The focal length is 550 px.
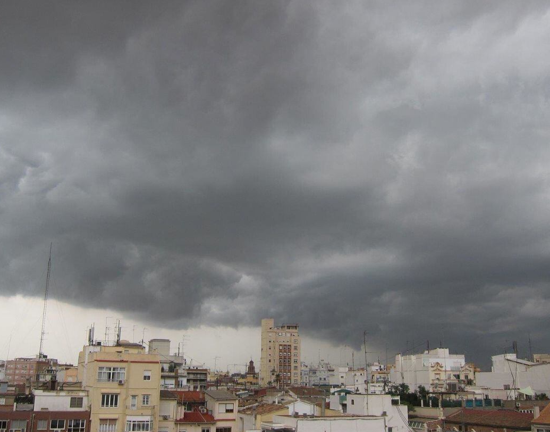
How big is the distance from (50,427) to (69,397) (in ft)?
13.6

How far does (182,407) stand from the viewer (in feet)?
246

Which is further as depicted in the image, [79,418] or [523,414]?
[523,414]

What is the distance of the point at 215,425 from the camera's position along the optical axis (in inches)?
2909

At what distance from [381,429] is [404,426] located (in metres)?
7.52

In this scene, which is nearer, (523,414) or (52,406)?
(52,406)

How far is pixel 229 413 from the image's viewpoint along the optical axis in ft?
247

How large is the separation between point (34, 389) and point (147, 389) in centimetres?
1489

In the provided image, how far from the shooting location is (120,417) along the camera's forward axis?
6686 cm

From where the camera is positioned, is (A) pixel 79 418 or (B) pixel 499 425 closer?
(A) pixel 79 418

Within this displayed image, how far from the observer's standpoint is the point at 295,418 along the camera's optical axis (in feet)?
196

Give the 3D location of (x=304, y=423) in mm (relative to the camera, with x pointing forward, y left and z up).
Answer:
(57808, -3128, -21765)

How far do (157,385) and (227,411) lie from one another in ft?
37.0

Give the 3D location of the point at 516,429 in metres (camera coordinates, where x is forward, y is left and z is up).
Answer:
(72.24, -31.70, -28.06)

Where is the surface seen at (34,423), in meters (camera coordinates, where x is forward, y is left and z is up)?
(61.47, 26.86, -23.12)

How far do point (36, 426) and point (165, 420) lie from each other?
16.3 meters

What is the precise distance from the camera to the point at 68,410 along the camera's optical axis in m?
64.4

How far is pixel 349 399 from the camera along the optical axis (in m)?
70.3

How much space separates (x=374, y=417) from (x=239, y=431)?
2251 cm

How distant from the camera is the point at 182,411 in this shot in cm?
7485

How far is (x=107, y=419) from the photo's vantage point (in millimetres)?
66302
